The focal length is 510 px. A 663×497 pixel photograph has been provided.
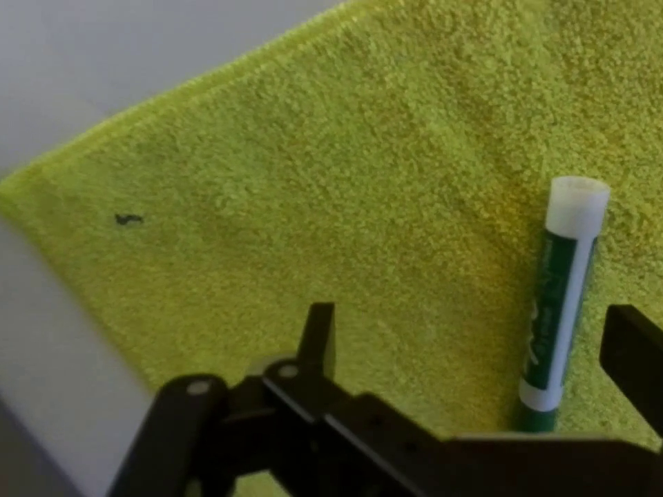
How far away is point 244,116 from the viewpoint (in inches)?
7.40

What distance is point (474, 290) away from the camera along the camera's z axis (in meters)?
0.200

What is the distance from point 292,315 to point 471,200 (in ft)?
0.293

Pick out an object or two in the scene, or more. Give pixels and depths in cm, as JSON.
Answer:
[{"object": "marker", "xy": [559, 303], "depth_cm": 17.8}]

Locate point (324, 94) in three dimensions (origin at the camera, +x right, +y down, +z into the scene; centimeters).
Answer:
(-0.2, -5.4, 17.9)

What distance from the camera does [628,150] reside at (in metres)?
0.169

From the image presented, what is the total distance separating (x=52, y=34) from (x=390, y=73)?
12.2 cm

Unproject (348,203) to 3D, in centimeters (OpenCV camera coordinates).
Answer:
(0.7, -1.7, 19.4)

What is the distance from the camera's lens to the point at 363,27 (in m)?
0.168

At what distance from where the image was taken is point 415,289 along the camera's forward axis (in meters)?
0.205

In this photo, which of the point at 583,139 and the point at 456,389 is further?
the point at 456,389

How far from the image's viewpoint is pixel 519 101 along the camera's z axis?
16.7 cm

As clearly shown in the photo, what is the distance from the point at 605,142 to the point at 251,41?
5.05 inches

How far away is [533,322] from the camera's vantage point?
190 millimetres

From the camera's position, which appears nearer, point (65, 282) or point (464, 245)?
point (464, 245)

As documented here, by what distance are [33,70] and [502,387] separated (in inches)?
8.84

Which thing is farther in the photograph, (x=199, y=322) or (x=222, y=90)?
(x=199, y=322)

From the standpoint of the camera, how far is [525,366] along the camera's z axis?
200 millimetres
